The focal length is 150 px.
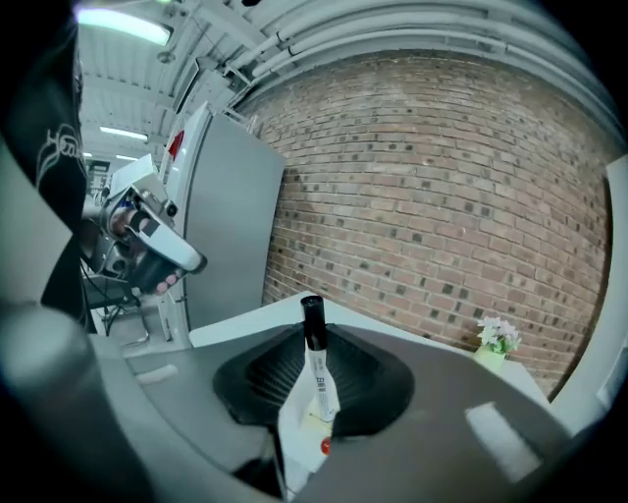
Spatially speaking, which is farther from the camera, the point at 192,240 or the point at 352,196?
the point at 352,196

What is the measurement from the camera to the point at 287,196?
912 mm

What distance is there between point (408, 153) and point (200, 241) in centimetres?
99.7

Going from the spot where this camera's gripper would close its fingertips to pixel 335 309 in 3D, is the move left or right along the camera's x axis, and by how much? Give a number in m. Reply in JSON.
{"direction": "right", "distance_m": 0.105}

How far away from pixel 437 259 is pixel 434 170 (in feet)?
1.246

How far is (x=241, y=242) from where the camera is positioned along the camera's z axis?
73.3 cm

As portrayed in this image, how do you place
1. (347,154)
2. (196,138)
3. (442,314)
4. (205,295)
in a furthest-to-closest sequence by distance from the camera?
(347,154), (205,295), (442,314), (196,138)

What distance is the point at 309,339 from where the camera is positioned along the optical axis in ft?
0.350

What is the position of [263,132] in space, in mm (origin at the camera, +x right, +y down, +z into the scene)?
(-441, -1033, 1062)

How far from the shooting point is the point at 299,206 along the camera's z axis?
856mm

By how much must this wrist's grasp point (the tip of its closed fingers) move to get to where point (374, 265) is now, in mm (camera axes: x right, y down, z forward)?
(279, 18, 531)

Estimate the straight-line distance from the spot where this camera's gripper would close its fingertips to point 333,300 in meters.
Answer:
0.681

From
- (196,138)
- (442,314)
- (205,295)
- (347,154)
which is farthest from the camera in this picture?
(347,154)

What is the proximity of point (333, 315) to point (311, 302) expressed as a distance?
0.553 m

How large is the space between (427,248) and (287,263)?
0.751 meters

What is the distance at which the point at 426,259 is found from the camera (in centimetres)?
52.1

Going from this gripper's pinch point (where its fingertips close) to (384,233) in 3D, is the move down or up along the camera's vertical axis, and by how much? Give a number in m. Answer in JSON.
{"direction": "up", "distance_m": 0.126}

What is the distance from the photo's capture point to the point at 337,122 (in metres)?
0.712

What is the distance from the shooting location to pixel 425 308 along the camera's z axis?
0.515 metres

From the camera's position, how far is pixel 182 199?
436mm

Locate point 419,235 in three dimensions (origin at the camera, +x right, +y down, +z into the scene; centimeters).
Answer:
(43.5, -6.1, 53.5)

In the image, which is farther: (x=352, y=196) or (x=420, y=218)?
(x=352, y=196)

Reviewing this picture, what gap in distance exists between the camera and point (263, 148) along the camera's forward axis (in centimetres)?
67.4

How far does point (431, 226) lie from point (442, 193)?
0.495 ft

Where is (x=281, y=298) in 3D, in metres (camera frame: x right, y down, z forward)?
(-0.217, 0.320, 0.947)

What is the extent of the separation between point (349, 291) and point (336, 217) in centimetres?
37.3

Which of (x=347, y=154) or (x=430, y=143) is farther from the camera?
(x=347, y=154)
